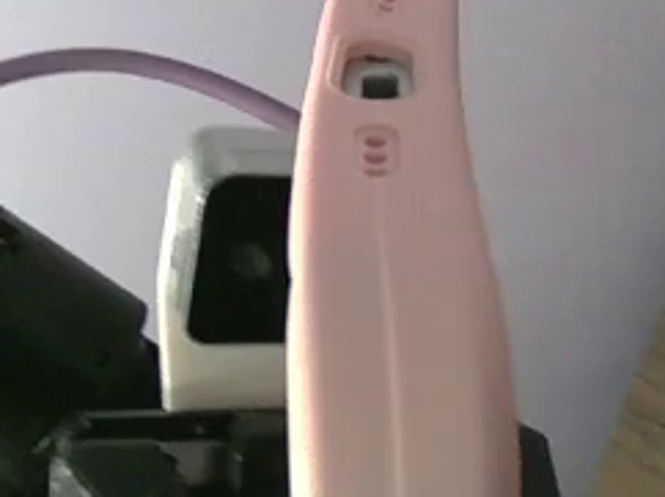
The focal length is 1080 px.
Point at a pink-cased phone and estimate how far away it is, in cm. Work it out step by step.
Pixel: (399, 366)
Edge pixels: (288, 407), (511, 402)
Span in the image = √((511 - 288)² + (407 - 402)²) = 223 px
Actual span ≈ 1.5 cm
Distance from the camera = focal length × actual span / span in the image = 1080 × 1.5 / 223 = 7.3 cm
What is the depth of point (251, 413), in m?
0.236
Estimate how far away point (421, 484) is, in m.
0.069
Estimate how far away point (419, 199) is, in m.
0.082
